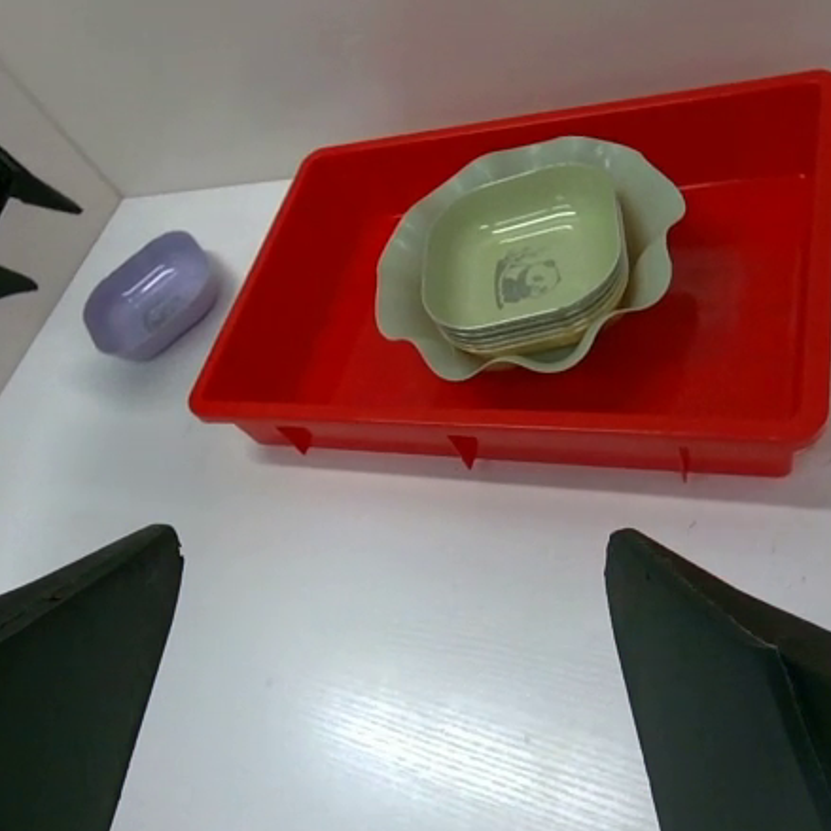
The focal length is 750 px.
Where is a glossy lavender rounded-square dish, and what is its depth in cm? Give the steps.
Location: (142, 307)
Edge pixels: (95, 345), (207, 254)
Apparent span = √((207 - 95)² + (345 - 254)²) = 144 px
Real span ≈ 14.8 cm
Distance = focal length · real span / apparent span = 750 · 14.8 / 144 = 77.1 cm
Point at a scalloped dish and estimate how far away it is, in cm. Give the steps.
Location: (415, 260)
Edge pixels: (415, 346), (651, 165)
Apparent span = √((651 - 415)² + (346 - 165)²) = 297 px
Real span ≈ 21.1 cm
Distance = focal length · real span / apparent span = 750 · 21.1 / 297 = 53.3 cm
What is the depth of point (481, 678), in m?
0.45
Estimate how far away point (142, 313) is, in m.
0.79
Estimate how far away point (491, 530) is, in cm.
50.1
